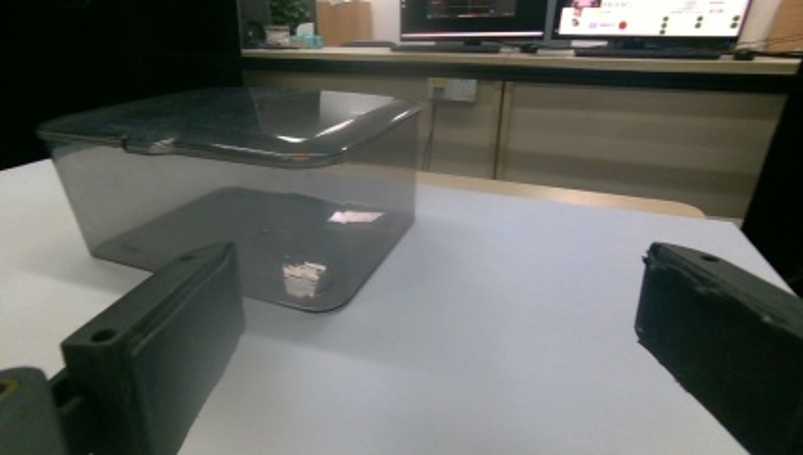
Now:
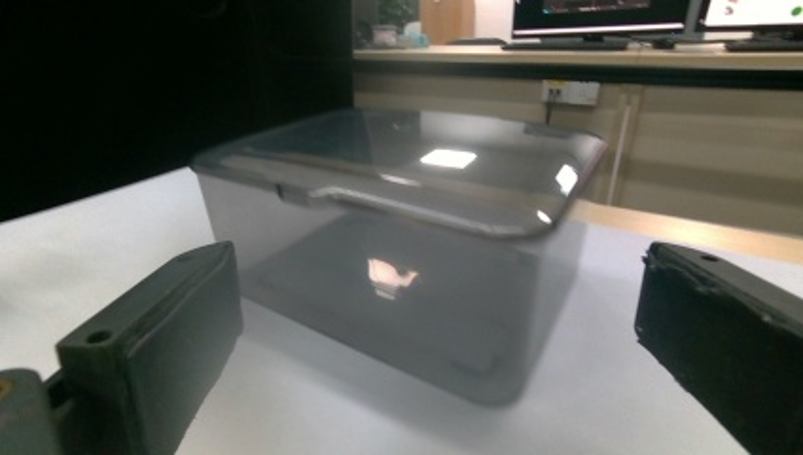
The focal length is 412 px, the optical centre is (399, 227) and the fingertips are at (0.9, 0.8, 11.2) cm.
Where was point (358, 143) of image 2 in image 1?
[209, 111]
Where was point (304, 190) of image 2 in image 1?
[146, 140]
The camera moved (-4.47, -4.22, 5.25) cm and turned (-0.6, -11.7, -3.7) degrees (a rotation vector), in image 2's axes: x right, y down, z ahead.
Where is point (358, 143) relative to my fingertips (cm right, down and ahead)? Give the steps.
Match in image 1: (209, 111)
Lens distortion: small
Without the rotation = (209, 111) rotated by (0.6, 11.7, 3.7) degrees = (310, 106)
Disparity in x = 310 − 358 = -48 px
Pixels from centre = 310 − 399 = -89 px
Depth = (focal length × move right − pixels from centre × move ahead) / disparity = (412 × (-4.47) − (-89) × 5.25) / (-48) = (-1841.64 − (-467.25)) / (-48) = -1374.39 / (-48) = 28.6 cm
Right of the camera = (x − centre x) × depth / focal length = (358 − 399) × 28.6 / 412 = -2.8 cm
Down from the camera = (y − centre y) × depth / focal length = (143 − 227) × 28.6 / 412 = -5.8 cm
From the fingertips = (right, down, depth) − fingertips = (-2.8, -5.8, 28.6) − (0.9, 0.8, 11.2) = (-3.7, -6.6, 17.4) cm
Between the fingers? no
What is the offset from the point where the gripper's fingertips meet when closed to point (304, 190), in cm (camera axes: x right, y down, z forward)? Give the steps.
Match in image 1: (146, 140)
Lens distortion: small
Without the rotation = (146, 140) rotated by (0.6, 11.7, 3.7) degrees = (255, 132)
Disparity in y = 132 − 190 = -58 px
Pixels from centre = 132 − 227 = -95 px
Depth = (focal length × move down − pixels from centre × move ahead) / disparity = (412 × (-4.22) − (-95) × 5.25) / (-58) = (-1738.64 − (-498.75)) / (-58) = -1239.89 / (-58) = 21.4 cm
Right of the camera = (x − centre x) × depth / focal length = (304 − 399) × 21.4 / 412 = -4.9 cm
Down from the camera = (y − centre y) × depth / focal length = (190 − 227) × 21.4 / 412 = -1.9 cm
From the fingertips = (right, down, depth) − fingertips = (-4.9, -1.9, 21.4) − (0.9, 0.8, 11.2) = (-5.8, -2.7, 10.2) cm
Between the fingers? no
